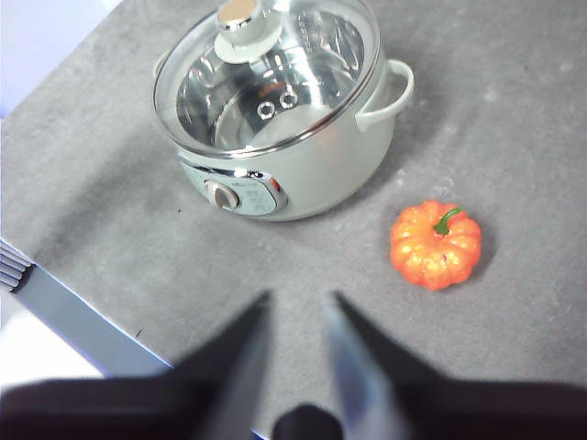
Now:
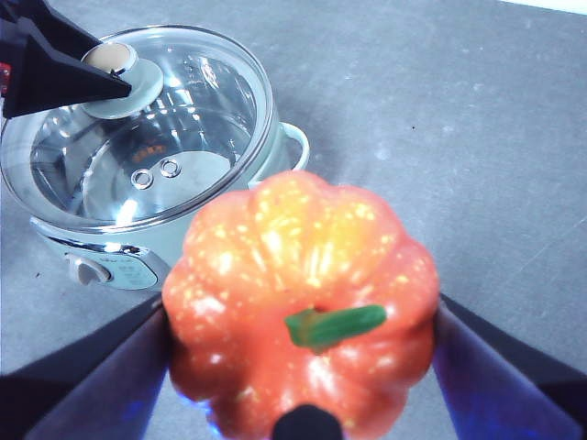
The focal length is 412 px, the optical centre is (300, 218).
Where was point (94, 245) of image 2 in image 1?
[226, 170]
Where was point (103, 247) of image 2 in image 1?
[233, 172]
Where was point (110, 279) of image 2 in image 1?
[238, 204]
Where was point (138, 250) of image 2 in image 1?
[261, 175]
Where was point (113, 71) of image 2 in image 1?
[242, 20]
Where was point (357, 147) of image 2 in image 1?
[464, 91]
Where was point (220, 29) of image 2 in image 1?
out of view
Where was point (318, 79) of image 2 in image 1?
[425, 29]
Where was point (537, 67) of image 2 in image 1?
out of view
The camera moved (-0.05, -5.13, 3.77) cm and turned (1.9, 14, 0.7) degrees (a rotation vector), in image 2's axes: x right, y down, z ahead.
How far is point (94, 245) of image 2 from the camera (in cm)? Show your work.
In image 1: (226, 170)
Lens distortion: small
Without the rotation = (226, 170) rotated by (-1.9, -14, -0.7) degrees = (115, 182)
Parallax in y = 182 - 245 = -63 px
Pixels from centre = 182 - 218 = -36 px
Depth = (focal length × move down - pixels from centre × move ahead) / parallax = (412 × (-5.13) - (-36) × 3.77) / (-63) = (-2113.56 - (-135.72)) / (-63) = -1977.84 / (-63) = 31.4 cm
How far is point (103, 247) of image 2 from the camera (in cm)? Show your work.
In image 1: (233, 172)
Lens distortion: small
Without the rotation = (233, 172) rotated by (-1.9, -14, -0.7) degrees = (123, 184)
Parallax in y = 184 - 247 = -63 px
Pixels from centre = 184 - 218 = -34 px
Depth = (focal length × move down - pixels from centre × move ahead) / parallax = (412 × (-5.13) - (-34) × 3.77) / (-63) = (-2113.56 - (-128.18)) / (-63) = -1985.38 / (-63) = 31.5 cm
